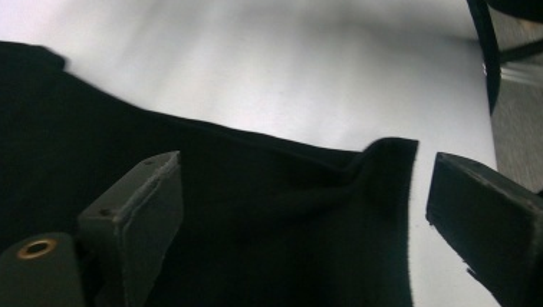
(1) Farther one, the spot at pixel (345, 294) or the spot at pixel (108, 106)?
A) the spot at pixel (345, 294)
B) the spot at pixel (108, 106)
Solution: B)
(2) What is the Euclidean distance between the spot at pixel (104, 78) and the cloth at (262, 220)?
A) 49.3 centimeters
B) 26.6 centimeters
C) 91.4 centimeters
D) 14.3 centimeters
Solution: D)
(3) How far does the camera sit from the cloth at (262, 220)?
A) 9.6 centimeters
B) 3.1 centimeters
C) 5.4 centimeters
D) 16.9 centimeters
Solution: D)
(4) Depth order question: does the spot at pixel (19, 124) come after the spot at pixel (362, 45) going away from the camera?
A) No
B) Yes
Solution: A)
